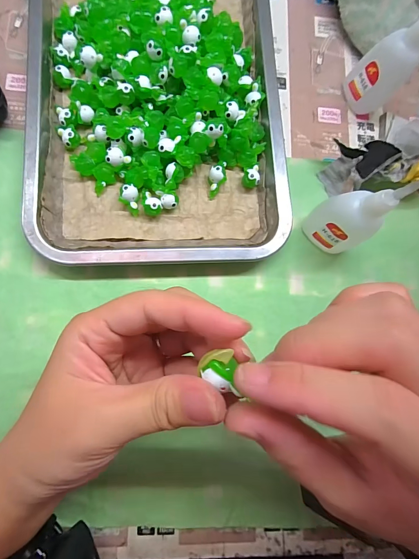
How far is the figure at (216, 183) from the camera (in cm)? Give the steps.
Edge pixels: (212, 165), (213, 198)
Physical size ≈ 2.8 cm
Size in the image = √((213 − 212)² + (198 − 165)²) = 33 px
Focal length ≈ 310 px
Depth = focal length × physical size ÷ size in the image = 310 × 2.8 ÷ 33 = 26.3 cm
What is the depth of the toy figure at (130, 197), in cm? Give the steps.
Edge pixels: (133, 184), (132, 214)
Physical size ≈ 2.5 cm
Size in the image = √((133 − 132)² + (214 − 184)²) = 30 px
Depth = focal length × physical size ÷ size in the image = 310 × 2.5 ÷ 30 = 25.8 cm
